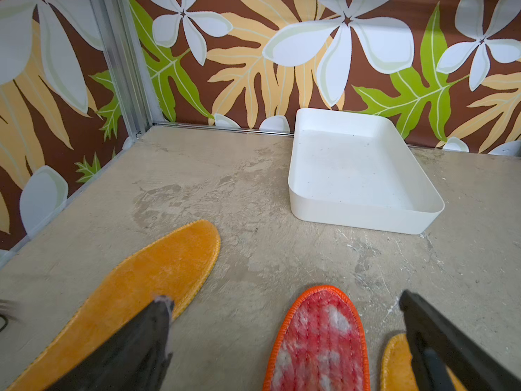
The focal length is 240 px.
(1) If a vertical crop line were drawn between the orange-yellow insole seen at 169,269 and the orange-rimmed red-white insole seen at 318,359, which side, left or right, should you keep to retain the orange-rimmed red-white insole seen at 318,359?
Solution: right
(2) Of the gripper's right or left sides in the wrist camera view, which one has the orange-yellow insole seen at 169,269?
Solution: left
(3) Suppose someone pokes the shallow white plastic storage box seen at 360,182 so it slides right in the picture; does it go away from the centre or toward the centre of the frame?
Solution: away from the centre
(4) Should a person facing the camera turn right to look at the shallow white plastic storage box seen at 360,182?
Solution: no
